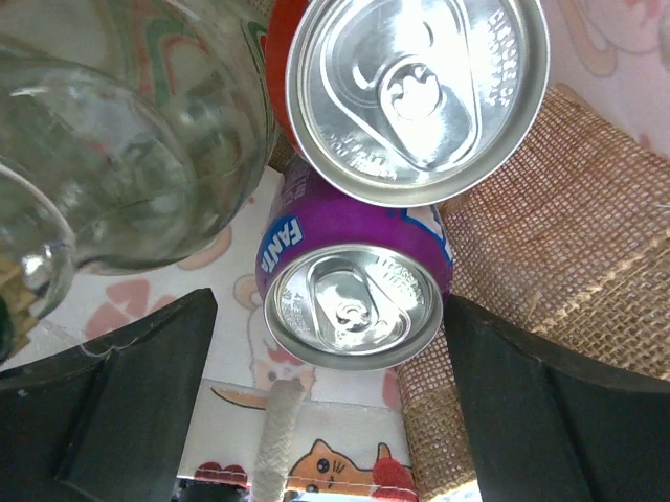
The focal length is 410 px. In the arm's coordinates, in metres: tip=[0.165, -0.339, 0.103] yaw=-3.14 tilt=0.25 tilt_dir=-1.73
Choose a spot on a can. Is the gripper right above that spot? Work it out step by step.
Can: at (354, 272)
Where the gripper would land: (328, 299)
Gap right in the image ≈ 0.007 m
Gap up in the image ≈ 0.031 m
Image right, in the arm's axes = (cos(yaw), sin(yaw)) = (cos(-3.14), sin(-3.14)) = (-1.000, -0.002)
Image up, in the arm's axes = (-sin(yaw), cos(yaw)) = (0.002, -1.000)
Move = gap right × image right + gap up × image up = 0.007 × (-1.000, -0.002) + 0.031 × (0.002, -1.000) = (-0.007, -0.031) m
Goal = tip + move = (0.165, -0.339) + (-0.007, -0.031) = (0.158, -0.370) m
Length of the move = √((-0.007)² + (-0.031)²) = 0.032 m
Lined up (within 0.02 m)? 0.032 ≥ 0.02, so no
